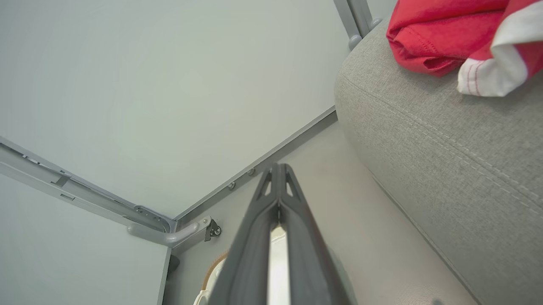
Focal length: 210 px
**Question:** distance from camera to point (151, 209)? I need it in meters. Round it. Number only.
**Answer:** 0.82

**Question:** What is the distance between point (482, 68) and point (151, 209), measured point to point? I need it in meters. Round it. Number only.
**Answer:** 0.97

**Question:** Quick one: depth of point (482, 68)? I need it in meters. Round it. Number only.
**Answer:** 0.15

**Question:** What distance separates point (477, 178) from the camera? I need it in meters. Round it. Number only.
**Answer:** 0.16

